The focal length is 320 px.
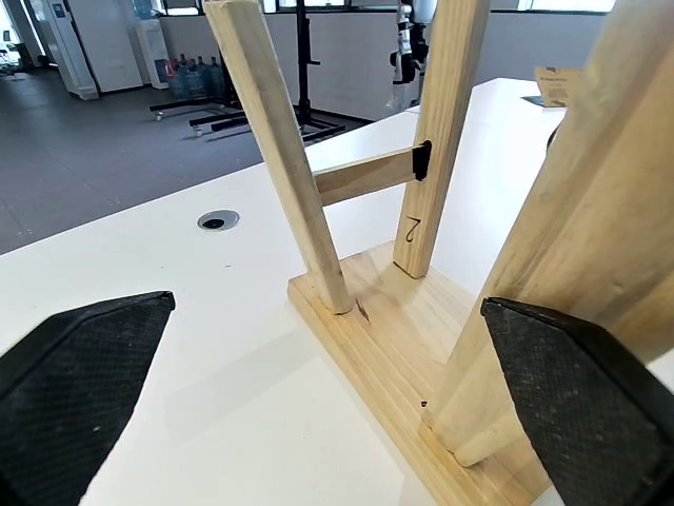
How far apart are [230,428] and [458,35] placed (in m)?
0.278

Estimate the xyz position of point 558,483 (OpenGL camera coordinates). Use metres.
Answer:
(0.047, -0.044, -0.068)

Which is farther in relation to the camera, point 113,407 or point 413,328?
point 413,328

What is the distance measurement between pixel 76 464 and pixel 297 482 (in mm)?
160

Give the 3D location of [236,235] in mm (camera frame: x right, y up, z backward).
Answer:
(-129, 51, -409)

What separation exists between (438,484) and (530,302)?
0.430 feet

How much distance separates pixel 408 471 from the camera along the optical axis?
20.1 cm

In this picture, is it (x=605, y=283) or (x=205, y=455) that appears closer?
(x=605, y=283)

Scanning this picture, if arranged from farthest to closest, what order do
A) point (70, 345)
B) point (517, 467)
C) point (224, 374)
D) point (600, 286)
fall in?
point (224, 374)
point (517, 467)
point (600, 286)
point (70, 345)

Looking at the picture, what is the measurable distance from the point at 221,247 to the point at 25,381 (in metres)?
0.350

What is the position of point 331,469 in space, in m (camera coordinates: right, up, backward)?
(-0.003, -0.121, -0.200)

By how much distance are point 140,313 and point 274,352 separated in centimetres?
19.3

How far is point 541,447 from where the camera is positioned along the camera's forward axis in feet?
0.241

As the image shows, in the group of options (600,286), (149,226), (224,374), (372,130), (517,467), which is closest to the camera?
(600,286)

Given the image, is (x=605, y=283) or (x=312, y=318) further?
(x=312, y=318)

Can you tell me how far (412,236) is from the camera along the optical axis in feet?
0.936

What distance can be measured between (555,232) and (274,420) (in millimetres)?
205

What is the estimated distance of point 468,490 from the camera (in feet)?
0.563

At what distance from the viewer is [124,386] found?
7.7cm

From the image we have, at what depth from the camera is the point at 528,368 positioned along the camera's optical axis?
0.077 meters

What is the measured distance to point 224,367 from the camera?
25.7 centimetres

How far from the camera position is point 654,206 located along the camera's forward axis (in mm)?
74

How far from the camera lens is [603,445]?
0.059 metres
